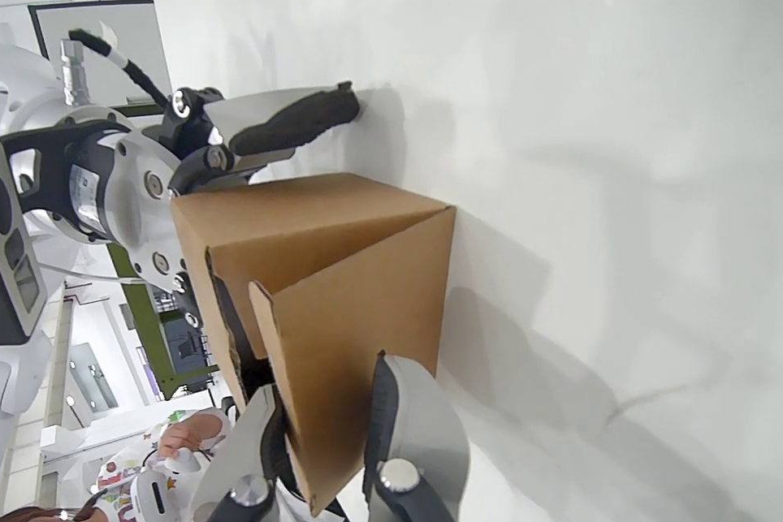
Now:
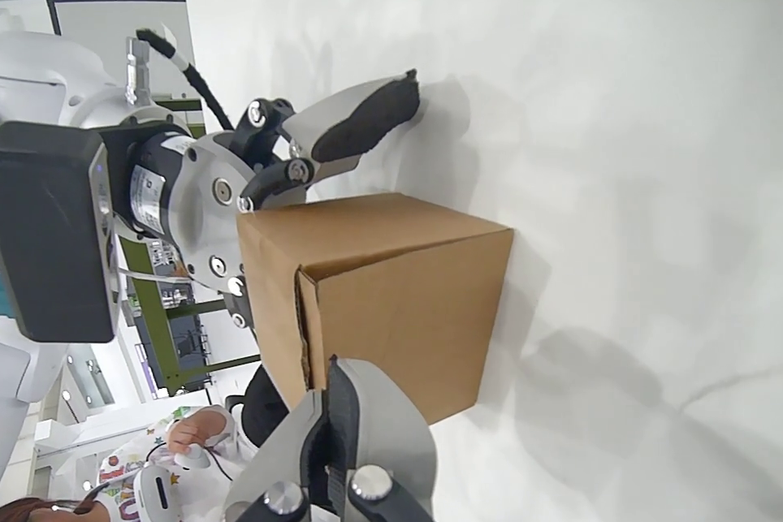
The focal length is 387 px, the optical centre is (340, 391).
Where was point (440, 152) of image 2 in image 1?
[383, 143]
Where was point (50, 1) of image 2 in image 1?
[32, 8]
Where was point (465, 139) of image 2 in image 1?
[403, 131]
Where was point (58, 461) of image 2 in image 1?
[65, 466]
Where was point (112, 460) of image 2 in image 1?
[110, 466]
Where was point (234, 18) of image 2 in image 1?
[195, 15]
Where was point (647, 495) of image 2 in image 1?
[601, 501]
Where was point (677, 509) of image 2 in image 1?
[630, 516]
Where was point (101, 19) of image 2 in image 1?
[83, 22]
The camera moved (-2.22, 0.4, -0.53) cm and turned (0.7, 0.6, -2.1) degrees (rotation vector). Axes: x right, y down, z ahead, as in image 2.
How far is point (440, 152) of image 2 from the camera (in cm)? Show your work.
In image 1: (383, 143)
Lens distortion: too large to triangulate
Depth ≈ 15.4 cm
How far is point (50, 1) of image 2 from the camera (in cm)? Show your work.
In image 1: (32, 8)
Lens distortion: too large to triangulate
Depth ≈ 111.4 cm
